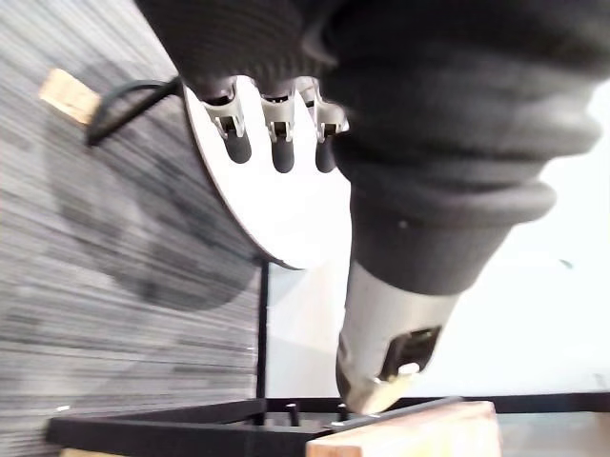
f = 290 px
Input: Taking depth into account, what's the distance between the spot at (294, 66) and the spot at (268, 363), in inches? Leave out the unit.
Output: 41.9
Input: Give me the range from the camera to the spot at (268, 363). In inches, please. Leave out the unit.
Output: 39.7
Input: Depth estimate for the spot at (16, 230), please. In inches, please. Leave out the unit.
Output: 22.8
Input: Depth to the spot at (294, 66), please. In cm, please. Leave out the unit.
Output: 7.3
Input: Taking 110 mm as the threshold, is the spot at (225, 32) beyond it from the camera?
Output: No.
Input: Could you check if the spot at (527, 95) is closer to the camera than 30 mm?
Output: No.
